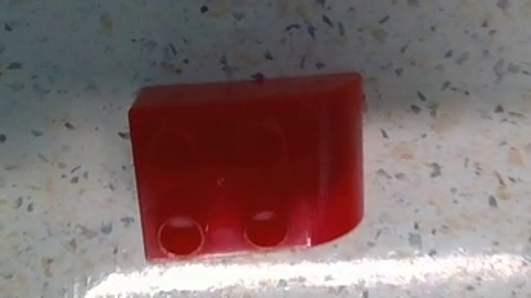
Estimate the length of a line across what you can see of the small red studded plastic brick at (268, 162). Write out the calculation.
True size ≈ 4.7 cm
Opposite edges: (135, 177), (362, 153)
Size in pixels = sqrt((362 - 135)^2 + (177 - 153)^2) = 228 px
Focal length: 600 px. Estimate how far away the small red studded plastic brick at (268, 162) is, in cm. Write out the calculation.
Depth = focal length * true size / size in pixels = 600 * 4.7 / 228 = 12.4 cm
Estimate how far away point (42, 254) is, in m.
0.13
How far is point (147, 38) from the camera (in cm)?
12.4
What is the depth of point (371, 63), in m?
0.13
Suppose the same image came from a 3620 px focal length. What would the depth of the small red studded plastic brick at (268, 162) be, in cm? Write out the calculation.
Depth = focal length * true size / size in pixels = 3620 * 4.7 / 228 = 74.6 cm
